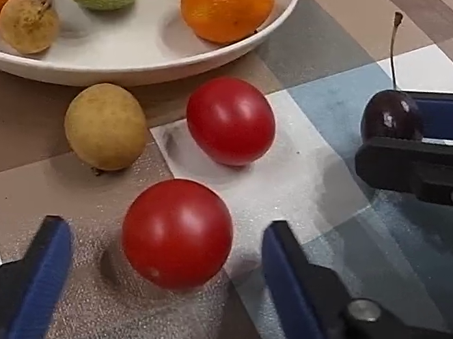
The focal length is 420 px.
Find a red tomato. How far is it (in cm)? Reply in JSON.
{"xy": [231, 122], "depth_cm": 15.8}
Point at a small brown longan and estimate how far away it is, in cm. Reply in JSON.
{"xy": [29, 23], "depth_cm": 18.6}
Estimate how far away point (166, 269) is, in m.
0.125
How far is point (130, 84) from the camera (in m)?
0.179
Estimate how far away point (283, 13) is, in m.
0.201
